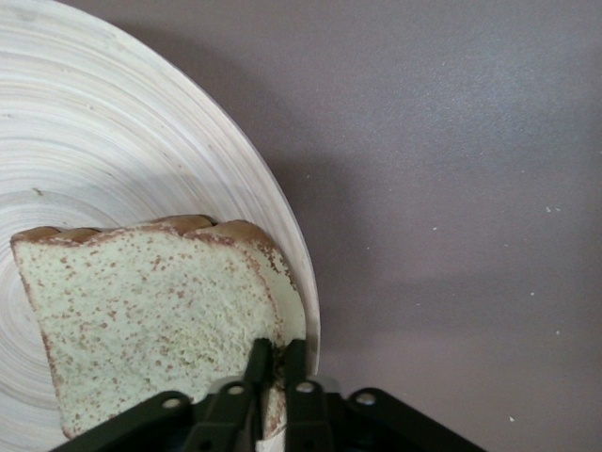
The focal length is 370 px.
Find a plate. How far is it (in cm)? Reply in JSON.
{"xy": [114, 141], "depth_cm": 17.3}
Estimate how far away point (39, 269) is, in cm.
17.8
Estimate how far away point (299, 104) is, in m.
0.184
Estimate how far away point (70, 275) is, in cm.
17.4
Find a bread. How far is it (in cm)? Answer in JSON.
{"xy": [149, 308], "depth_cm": 16.8}
